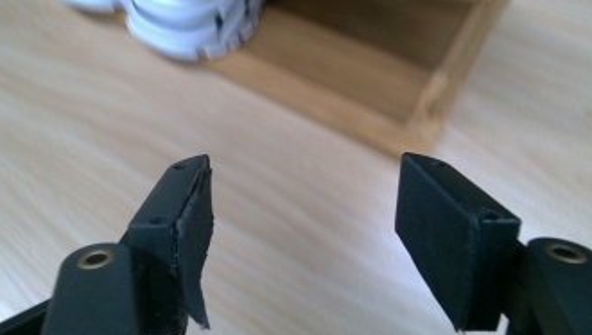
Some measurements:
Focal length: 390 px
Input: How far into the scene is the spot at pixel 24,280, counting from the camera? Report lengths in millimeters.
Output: 200 mm.
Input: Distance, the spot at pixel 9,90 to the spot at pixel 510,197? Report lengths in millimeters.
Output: 333 mm.
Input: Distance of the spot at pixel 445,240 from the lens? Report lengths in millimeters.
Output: 81 mm.
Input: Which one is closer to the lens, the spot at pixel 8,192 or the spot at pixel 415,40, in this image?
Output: The spot at pixel 8,192.
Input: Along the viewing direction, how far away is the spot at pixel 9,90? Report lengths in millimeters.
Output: 258 mm.
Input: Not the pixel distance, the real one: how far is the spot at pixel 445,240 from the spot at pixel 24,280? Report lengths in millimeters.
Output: 217 mm.
